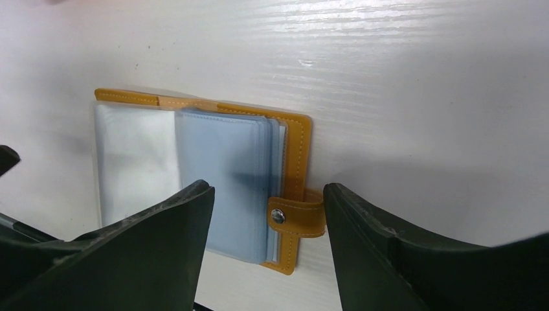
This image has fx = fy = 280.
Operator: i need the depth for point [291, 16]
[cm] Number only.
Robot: 13.9
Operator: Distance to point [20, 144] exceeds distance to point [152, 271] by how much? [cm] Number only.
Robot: 21.4
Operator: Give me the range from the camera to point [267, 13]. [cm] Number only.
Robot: 14.4
